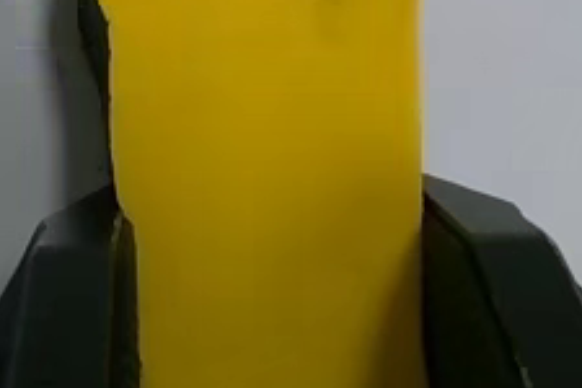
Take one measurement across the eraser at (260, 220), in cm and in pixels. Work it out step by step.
Actual size ≈ 2.5 cm
Edges: (131, 225), (421, 216)
Size in the image = √((421 - 131)² + (225 - 216)²) = 290 px
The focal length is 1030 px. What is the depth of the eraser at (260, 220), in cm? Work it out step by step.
Depth = focal length · actual size / size in the image = 1030 · 2.5 / 290 = 8.9 cm
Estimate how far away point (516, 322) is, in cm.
7.2
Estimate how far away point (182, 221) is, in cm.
8.8
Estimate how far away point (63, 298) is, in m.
0.076
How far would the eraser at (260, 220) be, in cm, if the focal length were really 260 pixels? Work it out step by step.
Depth = focal length · actual size / size in the image = 260 · 2.5 / 290 = 2.2 cm
